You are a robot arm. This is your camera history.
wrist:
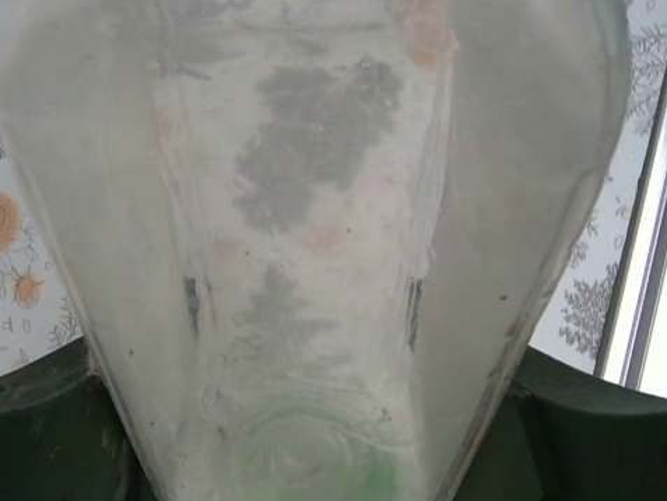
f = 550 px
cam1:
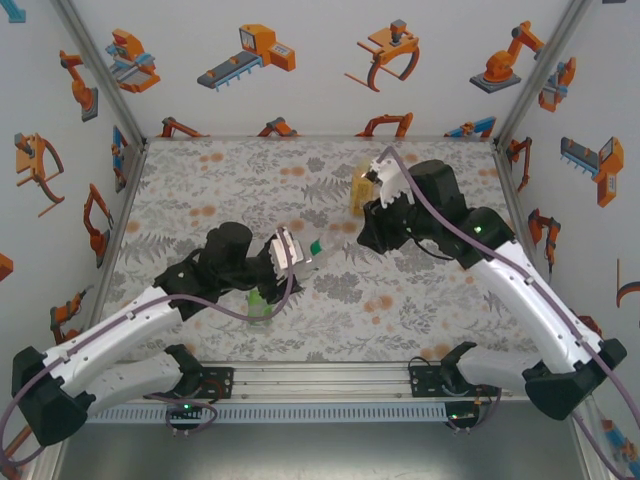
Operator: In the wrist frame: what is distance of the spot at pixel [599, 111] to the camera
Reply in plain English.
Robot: The distance between the lens and the spot at pixel [599, 111] is 32.5 centimetres.
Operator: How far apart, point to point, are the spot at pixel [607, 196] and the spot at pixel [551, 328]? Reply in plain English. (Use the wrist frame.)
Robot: distance from the spot at pixel [607, 196] to the spot at pixel [551, 328] is roughly 8.3 centimetres
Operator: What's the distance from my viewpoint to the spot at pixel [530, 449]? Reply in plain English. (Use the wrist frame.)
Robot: From where the picture was taken, the spot at pixel [530, 449] is about 7.4 centimetres away.
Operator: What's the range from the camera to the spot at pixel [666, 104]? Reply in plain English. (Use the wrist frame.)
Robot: The camera is separated from the spot at pixel [666, 104] by 32.7 centimetres.
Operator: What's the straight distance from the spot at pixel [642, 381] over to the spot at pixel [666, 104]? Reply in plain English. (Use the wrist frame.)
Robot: The distance of the spot at pixel [642, 381] from the spot at pixel [666, 104] is about 15.9 centimetres.
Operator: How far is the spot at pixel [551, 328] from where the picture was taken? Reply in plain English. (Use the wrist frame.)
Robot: Looking through the camera, the spot at pixel [551, 328] is about 31.3 centimetres away.
